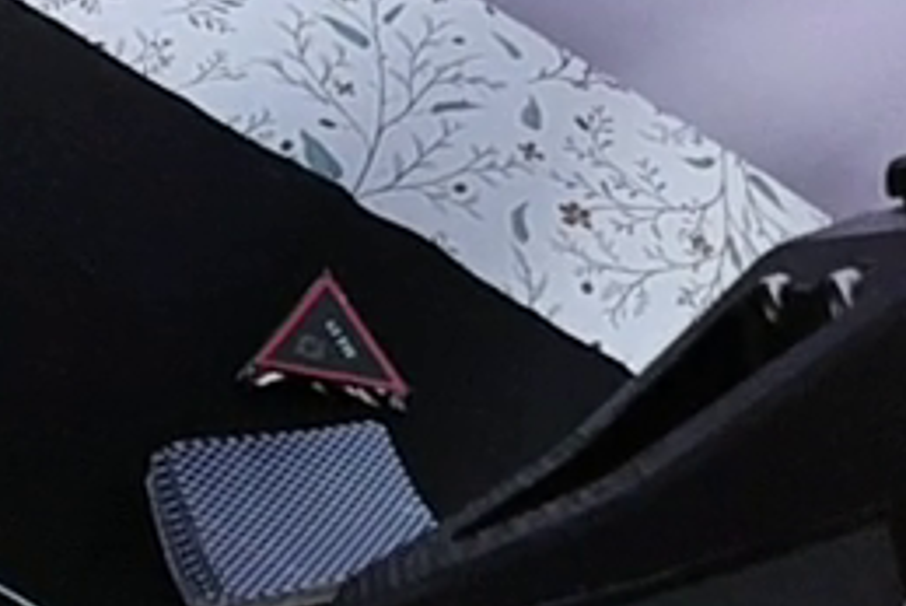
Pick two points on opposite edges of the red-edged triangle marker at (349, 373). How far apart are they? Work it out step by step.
True size: about 5.3 cm
Edge pixels: (285, 324), (393, 407)
Size in the image = sqrt((393 - 285)^2 + (407 - 324)^2) = 136 px
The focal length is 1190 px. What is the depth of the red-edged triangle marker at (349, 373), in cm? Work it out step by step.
Depth = focal length * true size / size in the image = 1190 * 5.3 / 136 = 46.4 cm
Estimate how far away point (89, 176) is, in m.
0.468
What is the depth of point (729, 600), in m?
0.470
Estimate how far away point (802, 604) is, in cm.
48.7
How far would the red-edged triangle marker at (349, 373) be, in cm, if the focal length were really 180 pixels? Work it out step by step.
Depth = focal length * true size / size in the image = 180 * 5.3 / 136 = 7.0 cm
